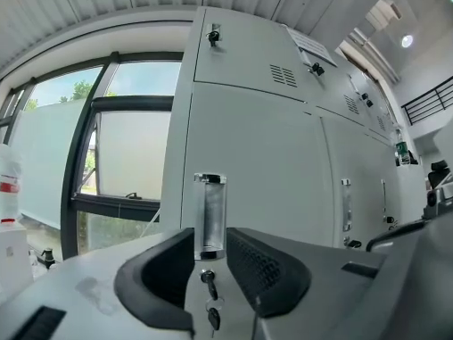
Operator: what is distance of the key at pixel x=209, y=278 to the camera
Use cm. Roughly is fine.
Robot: 13 centimeters
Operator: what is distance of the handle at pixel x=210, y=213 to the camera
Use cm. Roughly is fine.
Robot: 16 centimeters
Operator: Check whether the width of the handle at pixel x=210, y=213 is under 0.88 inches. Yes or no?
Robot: no
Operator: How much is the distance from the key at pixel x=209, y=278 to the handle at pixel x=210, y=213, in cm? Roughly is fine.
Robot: 8 centimeters
